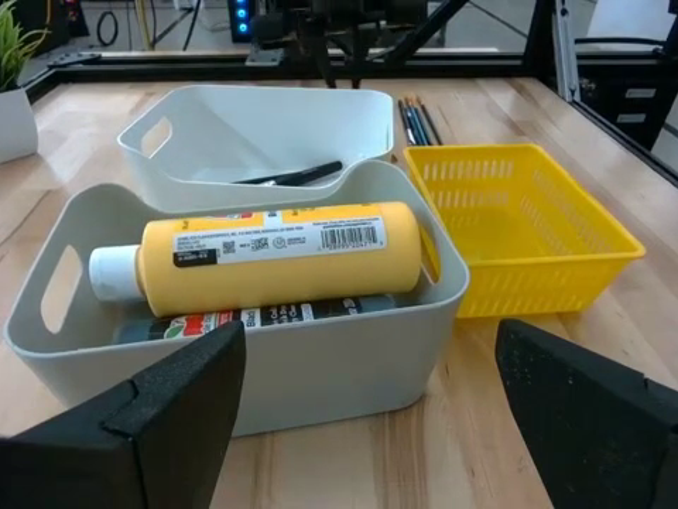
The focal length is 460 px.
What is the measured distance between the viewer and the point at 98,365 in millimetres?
171

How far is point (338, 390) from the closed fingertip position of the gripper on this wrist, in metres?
0.116

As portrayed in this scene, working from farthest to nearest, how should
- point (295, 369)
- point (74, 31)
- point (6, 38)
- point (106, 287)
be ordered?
point (74, 31), point (6, 38), point (106, 287), point (295, 369)

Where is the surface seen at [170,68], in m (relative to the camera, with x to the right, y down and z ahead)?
(-0.257, -0.283, 0.691)

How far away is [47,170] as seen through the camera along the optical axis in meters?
0.456

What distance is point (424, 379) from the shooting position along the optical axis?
231mm

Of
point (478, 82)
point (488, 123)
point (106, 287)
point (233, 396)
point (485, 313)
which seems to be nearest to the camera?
point (233, 396)

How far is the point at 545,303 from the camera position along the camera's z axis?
286mm

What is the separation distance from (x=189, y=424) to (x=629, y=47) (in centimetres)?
95.8

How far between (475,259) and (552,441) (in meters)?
0.273

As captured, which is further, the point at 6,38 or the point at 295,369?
the point at 6,38

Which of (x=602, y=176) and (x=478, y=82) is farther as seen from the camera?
(x=478, y=82)

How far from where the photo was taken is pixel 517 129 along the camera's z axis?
551mm

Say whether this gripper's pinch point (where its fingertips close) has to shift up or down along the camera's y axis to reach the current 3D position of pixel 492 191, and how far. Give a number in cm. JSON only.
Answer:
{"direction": "up", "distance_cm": 7.4}

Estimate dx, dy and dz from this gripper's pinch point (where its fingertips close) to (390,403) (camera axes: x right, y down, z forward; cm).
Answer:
(1.8, 5.6, 12.4)

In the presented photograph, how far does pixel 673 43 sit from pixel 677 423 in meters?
0.911

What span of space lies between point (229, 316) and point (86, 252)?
0.317ft

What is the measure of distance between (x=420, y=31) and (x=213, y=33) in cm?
415.5

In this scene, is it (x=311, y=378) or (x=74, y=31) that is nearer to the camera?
(x=311, y=378)

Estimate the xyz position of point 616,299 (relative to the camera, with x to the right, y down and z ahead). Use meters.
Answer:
(0.189, 0.030, 0.313)

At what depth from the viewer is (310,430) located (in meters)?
0.232

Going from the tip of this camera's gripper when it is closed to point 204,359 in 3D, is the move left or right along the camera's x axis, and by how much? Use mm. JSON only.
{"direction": "left", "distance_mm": 33}

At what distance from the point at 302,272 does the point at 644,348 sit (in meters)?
0.216

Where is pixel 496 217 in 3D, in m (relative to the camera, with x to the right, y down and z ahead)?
(0.134, -0.032, 0.392)

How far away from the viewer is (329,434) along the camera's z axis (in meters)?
0.230

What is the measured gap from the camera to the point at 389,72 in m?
0.706

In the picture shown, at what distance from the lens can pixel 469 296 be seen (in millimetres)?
273
